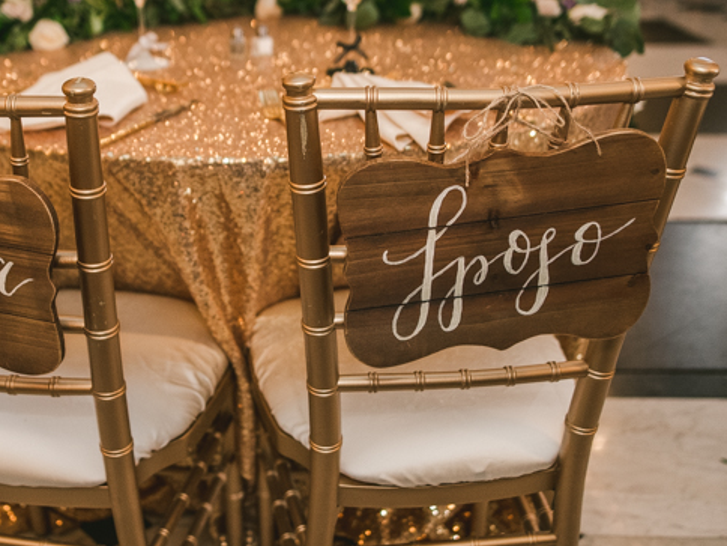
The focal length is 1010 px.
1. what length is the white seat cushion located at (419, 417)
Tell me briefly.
Maybe 0.37 m.
